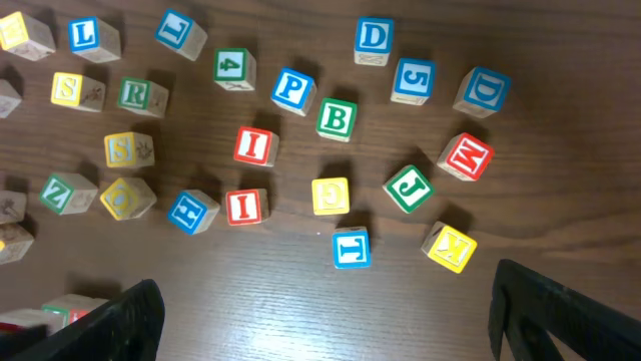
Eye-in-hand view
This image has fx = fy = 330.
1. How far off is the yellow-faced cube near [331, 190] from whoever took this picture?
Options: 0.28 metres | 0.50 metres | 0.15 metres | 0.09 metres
0.28 metres
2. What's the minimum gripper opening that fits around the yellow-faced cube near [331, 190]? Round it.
0.03 metres
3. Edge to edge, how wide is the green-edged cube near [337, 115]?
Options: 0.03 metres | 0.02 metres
0.03 metres
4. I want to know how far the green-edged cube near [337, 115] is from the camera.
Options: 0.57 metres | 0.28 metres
0.28 metres
